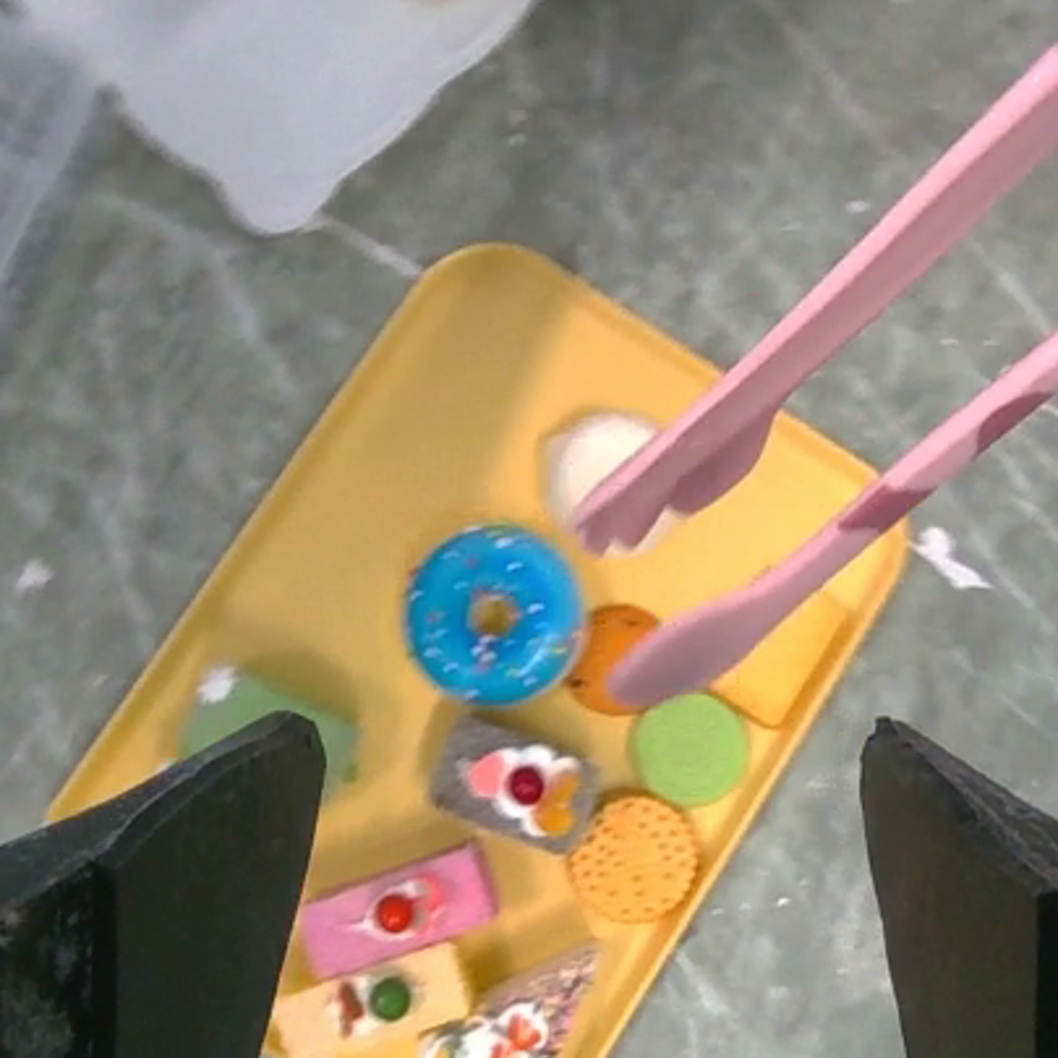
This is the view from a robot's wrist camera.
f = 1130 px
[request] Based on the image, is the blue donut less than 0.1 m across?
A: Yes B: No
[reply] A
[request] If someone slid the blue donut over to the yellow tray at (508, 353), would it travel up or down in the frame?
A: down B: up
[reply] B
